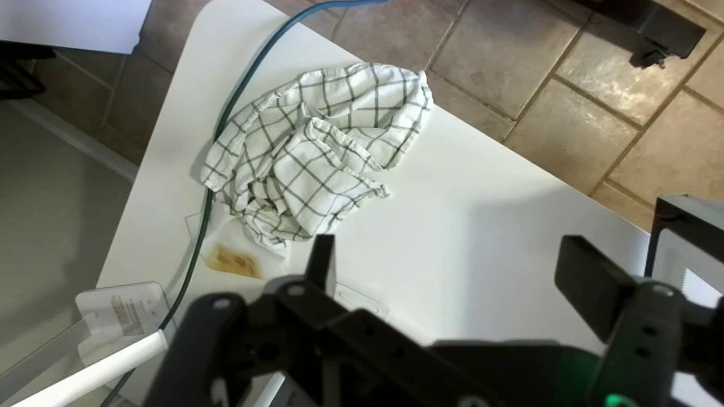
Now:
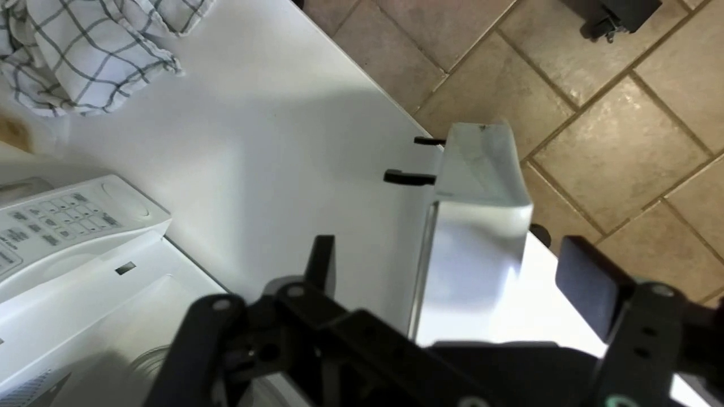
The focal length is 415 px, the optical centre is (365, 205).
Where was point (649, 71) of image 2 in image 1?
[700, 83]
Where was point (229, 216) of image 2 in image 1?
[436, 298]
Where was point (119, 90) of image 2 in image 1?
[336, 218]
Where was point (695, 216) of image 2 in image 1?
out of view
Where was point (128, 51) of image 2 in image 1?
[352, 190]
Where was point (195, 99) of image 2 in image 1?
[401, 213]
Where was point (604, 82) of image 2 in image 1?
[661, 100]
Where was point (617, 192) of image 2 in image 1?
[695, 193]
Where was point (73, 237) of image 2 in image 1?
hidden
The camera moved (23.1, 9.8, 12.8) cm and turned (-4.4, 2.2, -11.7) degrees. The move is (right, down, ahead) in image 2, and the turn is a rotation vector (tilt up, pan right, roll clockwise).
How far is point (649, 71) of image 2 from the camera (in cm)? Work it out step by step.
Match in image 1: (700, 83)
Lens distortion: small
Corrected for the turn = (700, 83) rotated by (4.4, -2.2, 11.7) degrees = (701, 121)
Disparity in x = 701 − 649 = 52 px
Pixels from centre = 701 − 365 = 336 px
Depth = (focal length × move right − pixels from centre × move ahead) / disparity = (415 × 23.1 − 336 × 12.8) / 52 = (9586.5 − 4300.8) / 52 = 5285.7 / 52 = 101.6 cm
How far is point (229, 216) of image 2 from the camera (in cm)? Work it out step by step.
Match in image 1: (436, 298)
Lens distortion: small
Corrected for the turn = (436, 298) rotated by (4.4, -2.2, 11.7) degrees = (402, 275)
Disparity in x = 402 − 229 = 173 px
Pixels from centre = 402 − 365 = 37 px
Depth = (focal length × move right − pixels from centre × move ahead) / disparity = (415 × 23.1 − 37 × 12.8) / 173 = (9586.5 − 473.6) / 173 = 9112.9 / 173 = 52.7 cm
